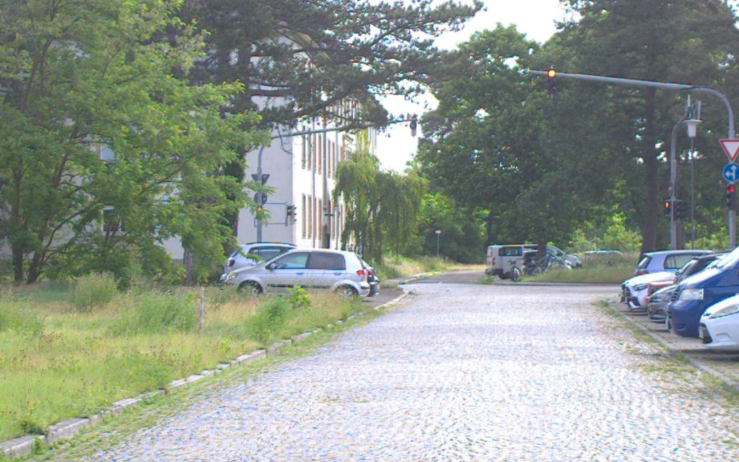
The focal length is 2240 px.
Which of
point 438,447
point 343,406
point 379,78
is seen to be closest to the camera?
point 438,447

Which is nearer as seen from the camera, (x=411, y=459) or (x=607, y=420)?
(x=411, y=459)

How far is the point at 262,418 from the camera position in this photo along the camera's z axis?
66.2ft

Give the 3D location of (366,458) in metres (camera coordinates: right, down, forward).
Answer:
(-0.02, 1.60, 15.85)

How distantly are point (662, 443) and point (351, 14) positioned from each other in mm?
59297

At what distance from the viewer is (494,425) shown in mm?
18378

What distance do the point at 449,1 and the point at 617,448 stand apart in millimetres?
63003

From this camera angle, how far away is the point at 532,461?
50.2 feet

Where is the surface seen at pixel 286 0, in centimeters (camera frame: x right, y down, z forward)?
(-282, -778, 7631)

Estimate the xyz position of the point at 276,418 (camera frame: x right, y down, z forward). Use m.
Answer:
(-0.83, 1.68, 20.15)

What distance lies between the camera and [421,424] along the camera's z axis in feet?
62.7

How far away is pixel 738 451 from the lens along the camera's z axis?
1681 centimetres

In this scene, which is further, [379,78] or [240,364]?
[379,78]

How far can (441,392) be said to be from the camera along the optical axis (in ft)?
75.2

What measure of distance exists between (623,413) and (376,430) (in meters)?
2.64

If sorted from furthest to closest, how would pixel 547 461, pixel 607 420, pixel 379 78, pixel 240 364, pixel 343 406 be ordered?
pixel 379 78, pixel 240 364, pixel 343 406, pixel 607 420, pixel 547 461

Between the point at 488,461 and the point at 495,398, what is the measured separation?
6951mm

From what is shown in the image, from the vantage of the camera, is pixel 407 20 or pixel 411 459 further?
pixel 407 20

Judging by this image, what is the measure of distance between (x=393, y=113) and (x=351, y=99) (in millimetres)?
1680

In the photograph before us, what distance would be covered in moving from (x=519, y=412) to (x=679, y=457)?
13.7 feet

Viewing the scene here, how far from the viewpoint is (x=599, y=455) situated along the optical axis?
626 inches

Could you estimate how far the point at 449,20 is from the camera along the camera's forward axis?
7701cm

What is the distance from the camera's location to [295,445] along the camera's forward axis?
55.8 feet
